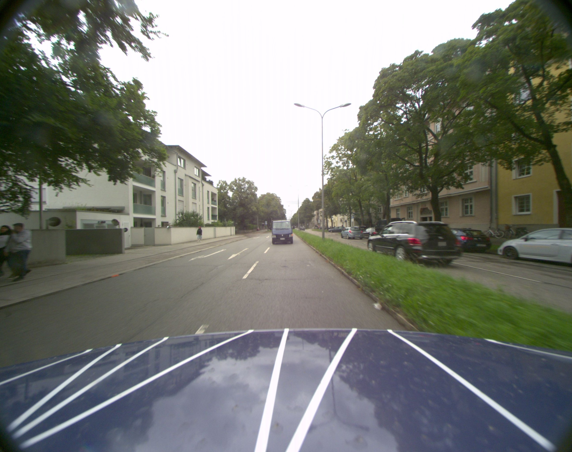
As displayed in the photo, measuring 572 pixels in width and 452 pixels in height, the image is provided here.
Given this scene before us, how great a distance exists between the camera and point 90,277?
7337 millimetres

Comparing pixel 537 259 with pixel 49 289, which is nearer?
pixel 49 289

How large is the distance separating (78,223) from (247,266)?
511 inches

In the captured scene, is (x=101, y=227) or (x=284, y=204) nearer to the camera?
(x=101, y=227)

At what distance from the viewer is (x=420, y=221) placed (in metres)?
30.0

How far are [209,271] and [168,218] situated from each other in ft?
62.0

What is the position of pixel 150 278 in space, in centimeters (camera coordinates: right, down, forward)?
(-496, 182, 728)

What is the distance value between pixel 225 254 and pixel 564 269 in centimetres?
1529

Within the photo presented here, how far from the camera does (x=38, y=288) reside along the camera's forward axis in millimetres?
6042

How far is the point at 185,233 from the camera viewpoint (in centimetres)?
2031

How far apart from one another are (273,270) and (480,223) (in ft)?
78.4

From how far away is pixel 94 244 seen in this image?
12.4m

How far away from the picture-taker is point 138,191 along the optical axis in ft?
67.5

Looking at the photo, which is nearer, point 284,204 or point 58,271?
point 58,271

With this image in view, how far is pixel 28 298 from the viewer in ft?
17.5

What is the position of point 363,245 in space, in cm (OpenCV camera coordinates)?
(618, 142, 1630)

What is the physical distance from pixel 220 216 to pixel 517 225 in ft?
155

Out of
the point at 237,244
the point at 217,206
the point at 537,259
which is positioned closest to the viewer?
the point at 537,259

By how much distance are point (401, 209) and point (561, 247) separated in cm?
2877

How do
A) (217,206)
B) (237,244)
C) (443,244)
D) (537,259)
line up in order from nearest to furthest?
(443,244) → (537,259) → (237,244) → (217,206)

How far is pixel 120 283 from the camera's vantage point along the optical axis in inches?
264

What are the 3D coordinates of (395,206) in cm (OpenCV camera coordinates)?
(1943, -388, 3615)

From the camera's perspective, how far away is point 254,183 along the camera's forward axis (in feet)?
172
